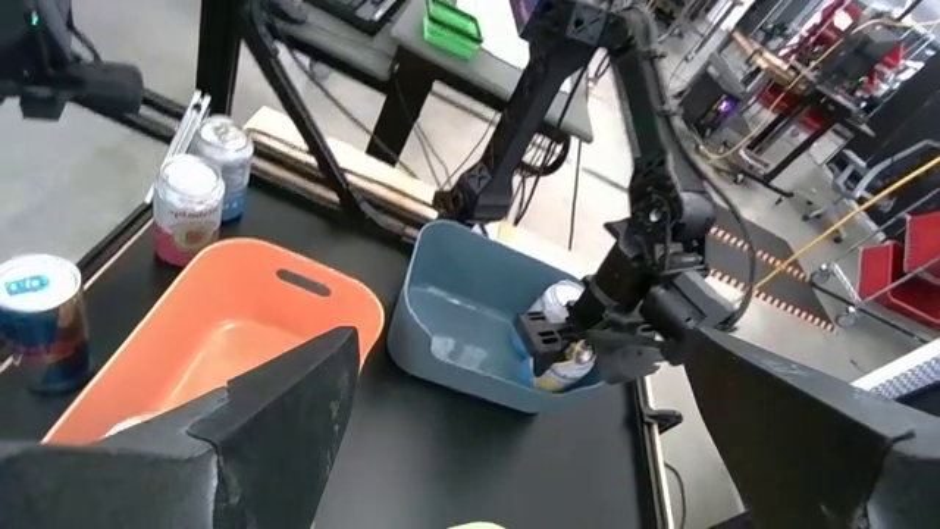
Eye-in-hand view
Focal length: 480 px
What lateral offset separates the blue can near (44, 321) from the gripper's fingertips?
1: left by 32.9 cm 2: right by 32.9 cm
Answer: 1
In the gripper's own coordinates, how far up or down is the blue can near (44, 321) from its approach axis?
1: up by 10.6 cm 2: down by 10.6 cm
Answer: 2
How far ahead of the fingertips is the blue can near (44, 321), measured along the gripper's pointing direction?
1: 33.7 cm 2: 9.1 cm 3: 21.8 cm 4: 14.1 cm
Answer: 3
